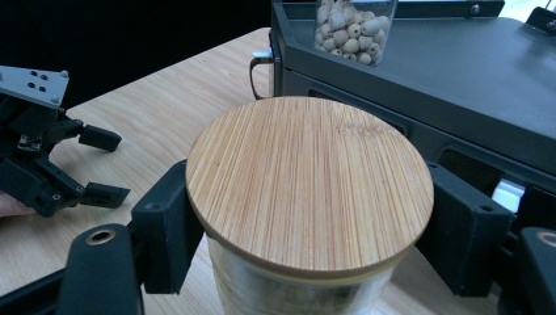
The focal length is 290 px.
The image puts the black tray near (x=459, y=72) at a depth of 24.0cm.
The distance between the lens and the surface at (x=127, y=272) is 5.3cm.
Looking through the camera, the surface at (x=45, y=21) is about 90.0cm away.
